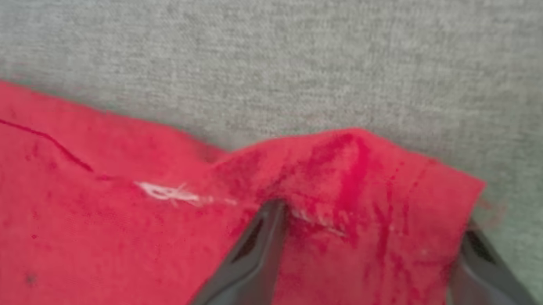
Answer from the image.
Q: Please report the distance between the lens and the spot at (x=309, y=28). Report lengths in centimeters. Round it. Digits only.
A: 10
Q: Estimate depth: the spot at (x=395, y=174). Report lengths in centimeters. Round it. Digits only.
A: 8
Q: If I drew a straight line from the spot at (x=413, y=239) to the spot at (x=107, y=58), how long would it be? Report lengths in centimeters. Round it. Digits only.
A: 10
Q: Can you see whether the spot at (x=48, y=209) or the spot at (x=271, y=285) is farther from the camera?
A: spot at (x=48, y=209)
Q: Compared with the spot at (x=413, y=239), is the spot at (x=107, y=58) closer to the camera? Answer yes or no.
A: no
